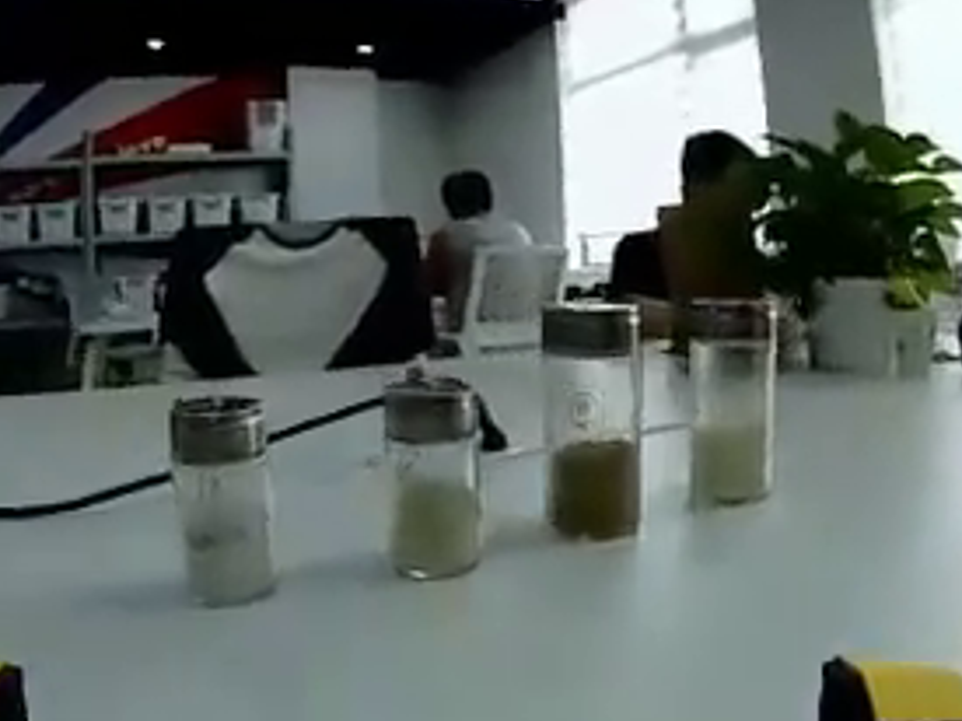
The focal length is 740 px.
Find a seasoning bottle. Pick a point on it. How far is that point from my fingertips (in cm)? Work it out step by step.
Where the fingertips would meet: at (415, 633), depth ≈ 12.4 cm
Seasoning bottle: at (222, 484), depth ≈ 30.0 cm
Ahead = object depth − fingertip depth = 30.0 − 12.4 = 17.6 cm
Right of the fingertips ≈ -8.6 cm
Down from the fingertips ≈ 0.7 cm
Distance = √(ahead² + right² + down²) = √(17.6² + (-8.6)² + 0.7²) = 19.6 cm
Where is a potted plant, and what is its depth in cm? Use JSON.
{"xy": [862, 222], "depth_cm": 85.5}
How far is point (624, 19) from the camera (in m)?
3.74
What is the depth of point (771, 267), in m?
0.95
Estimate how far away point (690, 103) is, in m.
3.35
